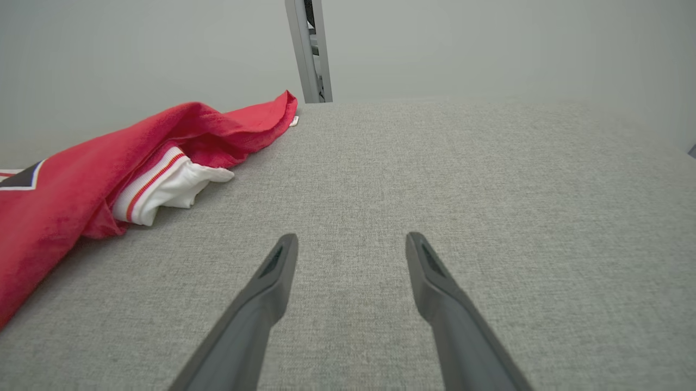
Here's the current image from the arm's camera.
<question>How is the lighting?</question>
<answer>The scene is lit softly and evenly, with no harsh shadows.</answer>
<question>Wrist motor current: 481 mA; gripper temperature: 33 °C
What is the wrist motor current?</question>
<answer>481 mA</answer>
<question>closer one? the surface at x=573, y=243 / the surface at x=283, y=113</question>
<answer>the surface at x=573, y=243</answer>
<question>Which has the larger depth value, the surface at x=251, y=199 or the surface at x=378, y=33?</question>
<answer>the surface at x=378, y=33</answer>
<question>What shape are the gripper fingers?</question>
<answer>Long, narrow and tapered</answer>
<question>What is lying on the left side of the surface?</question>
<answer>It looks like a crumpled piece of clothing.</answer>
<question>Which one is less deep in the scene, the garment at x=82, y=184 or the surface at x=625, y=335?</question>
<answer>the surface at x=625, y=335</answer>
